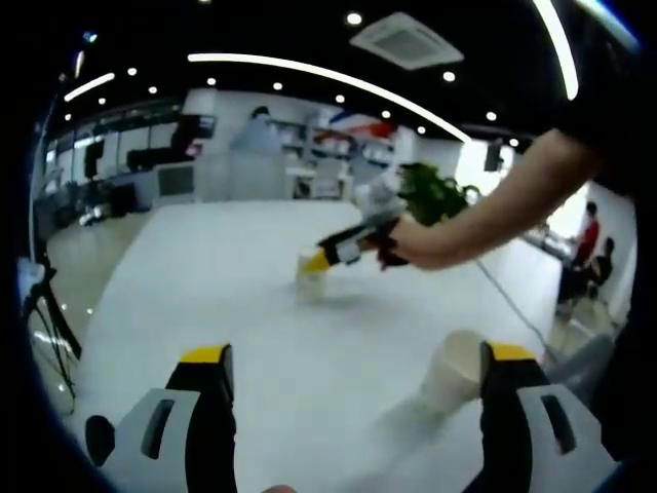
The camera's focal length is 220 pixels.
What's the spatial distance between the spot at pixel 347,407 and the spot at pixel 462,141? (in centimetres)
626.4
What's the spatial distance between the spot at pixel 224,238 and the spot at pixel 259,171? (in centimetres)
60.4
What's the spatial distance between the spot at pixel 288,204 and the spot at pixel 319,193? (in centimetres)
191.5
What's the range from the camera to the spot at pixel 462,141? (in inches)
186.6
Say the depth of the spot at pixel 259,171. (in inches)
39.3
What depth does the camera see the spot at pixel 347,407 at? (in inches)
8.1
